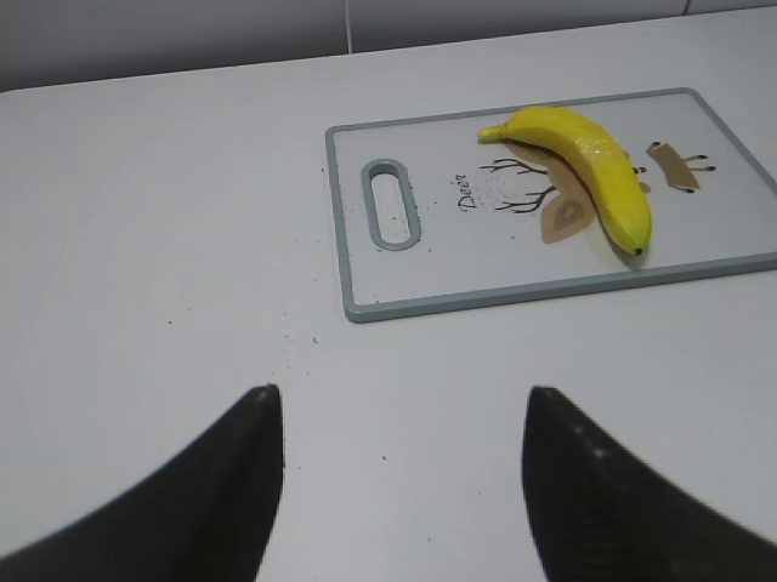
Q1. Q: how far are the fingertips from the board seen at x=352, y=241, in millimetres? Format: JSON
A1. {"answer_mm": 357}

